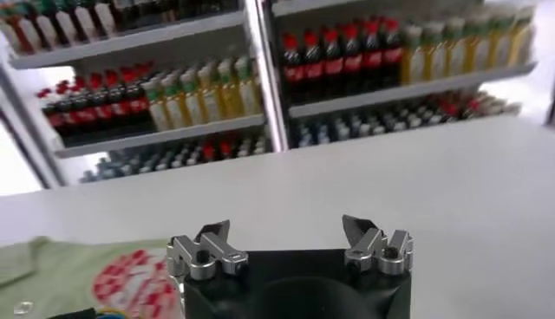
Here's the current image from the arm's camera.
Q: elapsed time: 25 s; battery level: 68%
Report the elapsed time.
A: 25 s
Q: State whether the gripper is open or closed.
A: It is open
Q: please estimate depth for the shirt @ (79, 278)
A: approximately 35.0 centimetres
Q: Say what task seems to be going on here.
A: Possibly handling or folding clothing
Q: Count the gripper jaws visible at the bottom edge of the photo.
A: There are two gripper jaws.
